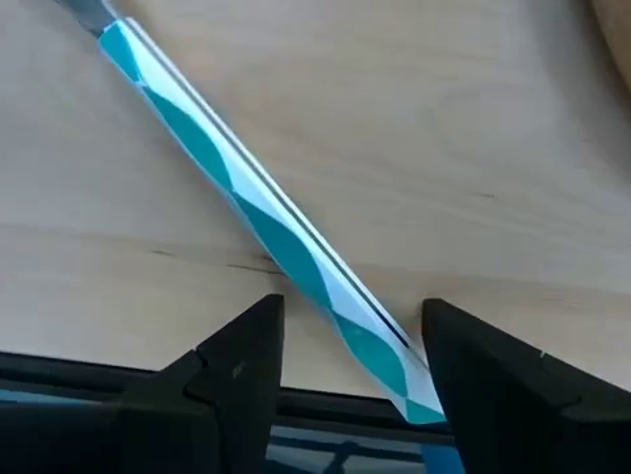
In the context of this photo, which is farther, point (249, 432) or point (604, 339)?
point (604, 339)

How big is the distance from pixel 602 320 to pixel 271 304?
0.248 feet

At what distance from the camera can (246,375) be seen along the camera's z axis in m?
0.070

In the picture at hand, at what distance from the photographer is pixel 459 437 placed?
0.278ft

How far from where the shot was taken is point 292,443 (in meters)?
0.129

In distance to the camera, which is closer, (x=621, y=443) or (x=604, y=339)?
(x=621, y=443)

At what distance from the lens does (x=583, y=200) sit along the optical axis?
8.2 cm

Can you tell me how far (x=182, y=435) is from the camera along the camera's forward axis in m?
0.046

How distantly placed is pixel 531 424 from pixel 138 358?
102 millimetres

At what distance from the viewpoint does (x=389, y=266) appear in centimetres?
9.3

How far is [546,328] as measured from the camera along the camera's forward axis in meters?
0.098

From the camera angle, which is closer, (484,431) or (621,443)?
(621,443)

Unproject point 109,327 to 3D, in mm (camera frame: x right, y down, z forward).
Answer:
(-56, 24, 114)

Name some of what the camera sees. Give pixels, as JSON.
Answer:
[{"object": "teal-and-white patterned knife handle", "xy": [266, 235]}]

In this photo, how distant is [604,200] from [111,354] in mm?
128

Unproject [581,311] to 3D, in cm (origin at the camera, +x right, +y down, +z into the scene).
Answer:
(6.0, 1.7, 9.6)

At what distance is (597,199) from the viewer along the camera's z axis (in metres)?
0.081
